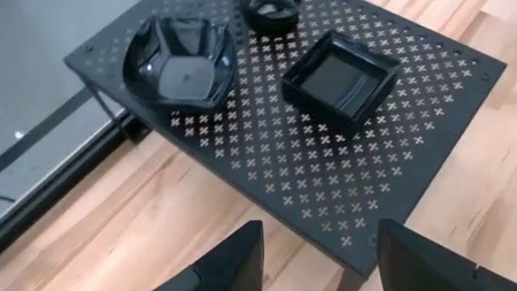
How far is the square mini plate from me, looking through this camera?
270 millimetres
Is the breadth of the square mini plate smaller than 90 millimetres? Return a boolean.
True
